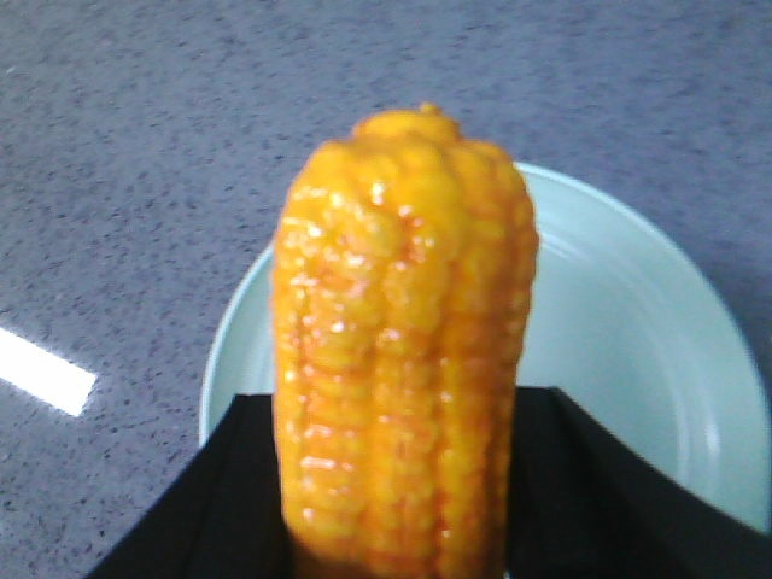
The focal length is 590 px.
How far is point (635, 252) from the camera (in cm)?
21.6
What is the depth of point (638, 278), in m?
0.22
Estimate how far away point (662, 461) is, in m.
0.21
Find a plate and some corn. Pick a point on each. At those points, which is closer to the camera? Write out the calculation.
Plate: pixel (631, 331), depth: about 21.9 cm
Corn: pixel (405, 241), depth: about 7.6 cm
Comparison: 7.6 < 21.9
Answer: corn
